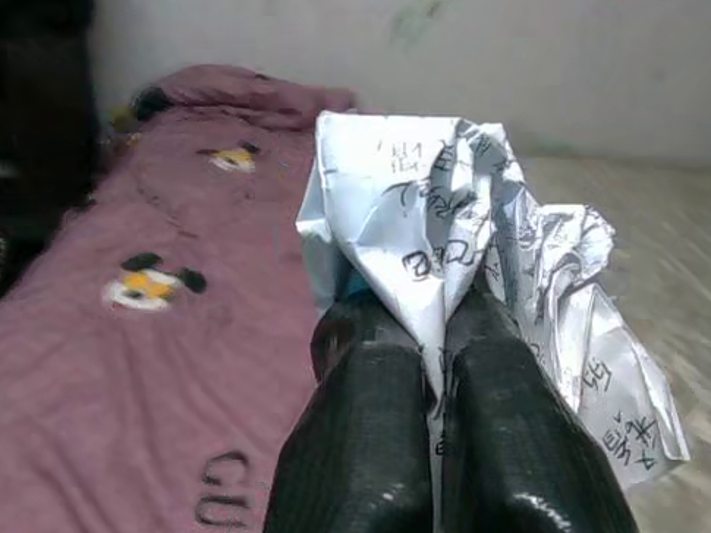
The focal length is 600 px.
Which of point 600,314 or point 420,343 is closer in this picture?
point 420,343

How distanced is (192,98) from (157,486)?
3.163ft

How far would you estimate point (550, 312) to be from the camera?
114mm

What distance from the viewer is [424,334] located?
0.076m

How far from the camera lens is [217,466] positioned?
1.650 ft

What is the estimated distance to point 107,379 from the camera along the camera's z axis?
591 mm

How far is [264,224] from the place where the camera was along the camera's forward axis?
91.4cm

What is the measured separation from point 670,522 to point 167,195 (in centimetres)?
81.5

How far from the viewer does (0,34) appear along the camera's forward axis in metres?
0.913

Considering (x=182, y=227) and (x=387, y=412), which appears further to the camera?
(x=182, y=227)

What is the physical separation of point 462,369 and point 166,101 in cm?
131.3

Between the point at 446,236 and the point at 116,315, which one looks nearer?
the point at 446,236

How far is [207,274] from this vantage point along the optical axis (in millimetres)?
787

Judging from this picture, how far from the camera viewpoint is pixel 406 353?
6.9 centimetres

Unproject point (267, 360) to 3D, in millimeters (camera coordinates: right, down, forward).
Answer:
(-93, 101, 630)

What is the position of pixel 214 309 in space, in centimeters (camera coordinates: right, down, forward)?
(-16.9, 5.3, 72.0)

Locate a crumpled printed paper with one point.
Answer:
[491,259]

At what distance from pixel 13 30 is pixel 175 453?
0.746m
